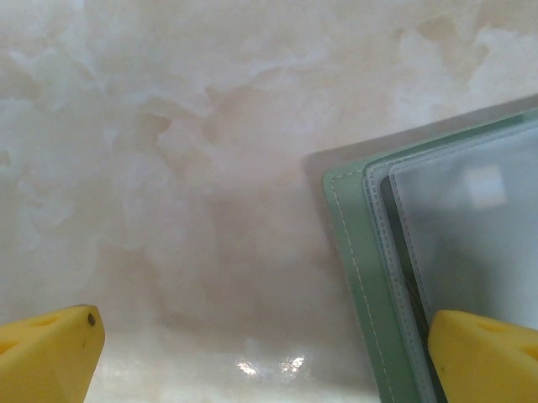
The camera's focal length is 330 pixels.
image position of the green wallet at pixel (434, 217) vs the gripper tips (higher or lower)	Higher.
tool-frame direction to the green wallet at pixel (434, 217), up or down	Up.
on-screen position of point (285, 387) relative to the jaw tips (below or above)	Below.
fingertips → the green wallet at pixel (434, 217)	5.8 centimeters.
